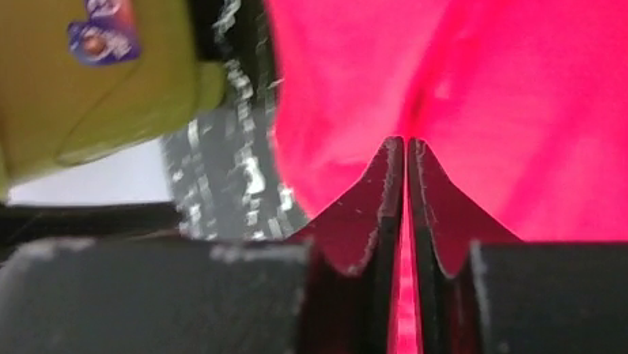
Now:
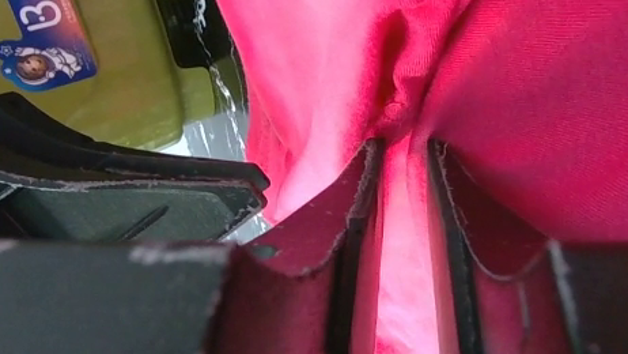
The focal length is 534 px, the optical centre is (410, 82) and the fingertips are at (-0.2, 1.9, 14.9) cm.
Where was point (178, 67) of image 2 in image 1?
[198, 61]
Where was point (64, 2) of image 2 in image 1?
out of view
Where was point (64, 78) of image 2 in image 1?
[113, 58]
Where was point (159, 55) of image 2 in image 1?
[186, 49]
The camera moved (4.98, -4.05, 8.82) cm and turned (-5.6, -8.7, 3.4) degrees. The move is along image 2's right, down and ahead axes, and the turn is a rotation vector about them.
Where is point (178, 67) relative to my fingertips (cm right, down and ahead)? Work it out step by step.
In image 1: (198, 61)
Lens distortion: small
With the camera's turn undone = (198, 61) rotated by (5.6, 8.7, -3.4) degrees = (284, 20)
Parallax in x = 284 - 178 = 106 px
Pixels from centre = 284 - 410 = -126 px
Depth = (focal length * move right - pixels from centre * move ahead) / parallax = (534 * 4.98 - (-126) * 8.82) / 106 = (2659.32 - (-1111.32)) / 106 = 3770.64 / 106 = 35.6 cm
Right of the camera = (x - centre x) * depth / focal length = (178 - 410) * 35.6 / 534 = -15.5 cm
Down from the camera = (y - centre y) * depth / focal length = (67 - 82) * 35.6 / 534 = -1.0 cm
Offset = (right, down, depth) - fingertips = (-15.5, -1.0, 35.6) - (-0.2, 1.9, 14.9) = (-15.3, -2.9, 20.7) cm
If I closed now, would that point be between the fingertips? no
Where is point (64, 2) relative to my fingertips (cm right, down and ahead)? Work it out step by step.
In image 1: out of view, so can't triangulate
Depth by eye ≈ 30.1 cm
Right of the camera ≈ -19.8 cm
Down from the camera ≈ -4.6 cm
Offset = (right, down, depth) - fingertips = (-19.8, -4.6, 30.1) - (-0.2, 1.9, 14.9) = (-19.6, -6.5, 15.2) cm
If I closed now, would that point be between the fingertips? no
